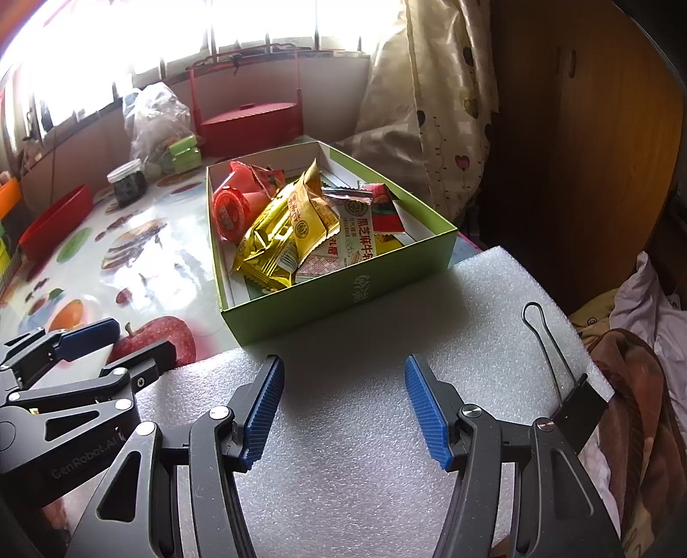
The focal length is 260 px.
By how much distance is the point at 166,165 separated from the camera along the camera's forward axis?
38.2cm

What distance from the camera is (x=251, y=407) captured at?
78 millimetres

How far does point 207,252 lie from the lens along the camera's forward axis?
20.4 centimetres

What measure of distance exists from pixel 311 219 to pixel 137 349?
0.488ft

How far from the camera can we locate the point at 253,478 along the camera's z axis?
0.088m

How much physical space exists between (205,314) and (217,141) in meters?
0.413

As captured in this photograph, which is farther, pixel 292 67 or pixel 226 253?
pixel 292 67

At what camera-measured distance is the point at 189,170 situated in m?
0.366

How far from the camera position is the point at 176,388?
115 millimetres

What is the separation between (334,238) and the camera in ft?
0.515

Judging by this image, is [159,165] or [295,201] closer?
[295,201]

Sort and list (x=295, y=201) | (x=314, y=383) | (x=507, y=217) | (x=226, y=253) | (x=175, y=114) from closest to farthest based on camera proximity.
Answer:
(x=314, y=383), (x=295, y=201), (x=226, y=253), (x=175, y=114), (x=507, y=217)

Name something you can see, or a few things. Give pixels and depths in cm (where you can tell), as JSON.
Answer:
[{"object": "snacks", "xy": [296, 223], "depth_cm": 16.6}, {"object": "green box", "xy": [344, 296], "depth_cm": 14.4}, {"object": "white foam sheet", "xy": [344, 472], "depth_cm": 9.1}, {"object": "binder clip", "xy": [571, 399]}]

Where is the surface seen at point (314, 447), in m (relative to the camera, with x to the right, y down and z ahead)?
(-0.012, 0.067, 0.099)

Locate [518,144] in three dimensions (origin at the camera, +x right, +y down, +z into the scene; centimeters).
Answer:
(52.2, -43.7, 56.4)

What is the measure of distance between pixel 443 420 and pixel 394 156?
24.93 inches

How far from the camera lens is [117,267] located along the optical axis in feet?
0.648

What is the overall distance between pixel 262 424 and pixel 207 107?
705 mm
